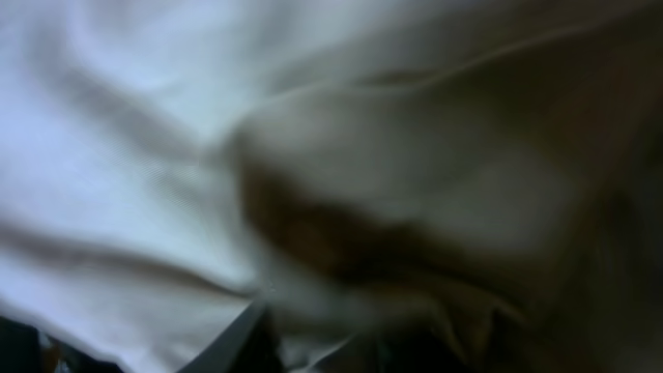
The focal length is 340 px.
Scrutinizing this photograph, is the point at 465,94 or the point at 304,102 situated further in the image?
the point at 304,102

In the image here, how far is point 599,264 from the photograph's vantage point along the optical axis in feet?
0.260

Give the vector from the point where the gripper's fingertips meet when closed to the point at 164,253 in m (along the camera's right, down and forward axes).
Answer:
(-0.076, -0.003, 0.061)

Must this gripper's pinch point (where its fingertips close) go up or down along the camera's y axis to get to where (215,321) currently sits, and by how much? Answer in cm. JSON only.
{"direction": "down", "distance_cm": 2.8}

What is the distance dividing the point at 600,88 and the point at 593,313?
5.4 cm

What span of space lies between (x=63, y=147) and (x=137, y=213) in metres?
0.058

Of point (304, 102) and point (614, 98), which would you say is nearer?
point (614, 98)

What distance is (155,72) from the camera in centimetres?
13.6

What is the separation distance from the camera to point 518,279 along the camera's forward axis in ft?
0.290

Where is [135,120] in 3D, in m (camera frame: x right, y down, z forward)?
(-0.086, -0.029, 0.148)

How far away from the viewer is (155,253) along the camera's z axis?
6.24 inches

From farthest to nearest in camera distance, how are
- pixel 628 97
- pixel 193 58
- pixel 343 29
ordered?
1. pixel 193 58
2. pixel 343 29
3. pixel 628 97

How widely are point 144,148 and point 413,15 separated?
12.5cm

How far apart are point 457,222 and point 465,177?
0.013 metres

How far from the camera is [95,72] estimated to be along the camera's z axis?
0.150 metres

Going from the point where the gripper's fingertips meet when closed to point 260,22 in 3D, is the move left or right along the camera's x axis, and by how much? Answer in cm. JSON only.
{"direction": "left", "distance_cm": 2.3}

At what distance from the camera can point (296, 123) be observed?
11.5cm

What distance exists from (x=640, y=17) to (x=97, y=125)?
196 millimetres

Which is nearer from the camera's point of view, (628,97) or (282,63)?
(628,97)

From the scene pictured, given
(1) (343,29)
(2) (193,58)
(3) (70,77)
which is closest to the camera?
(1) (343,29)

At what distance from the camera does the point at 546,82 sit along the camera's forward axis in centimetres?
7.7

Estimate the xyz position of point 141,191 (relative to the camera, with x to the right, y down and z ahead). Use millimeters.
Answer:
(-87, 3, 156)

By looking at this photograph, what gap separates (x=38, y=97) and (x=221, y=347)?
18.3cm

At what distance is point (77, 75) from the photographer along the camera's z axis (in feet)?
0.511

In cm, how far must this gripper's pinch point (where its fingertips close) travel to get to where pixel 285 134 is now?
5.9

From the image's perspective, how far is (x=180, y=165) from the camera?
0.143 meters

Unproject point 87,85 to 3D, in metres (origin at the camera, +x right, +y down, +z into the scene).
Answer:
(-0.112, -0.046, 0.155)
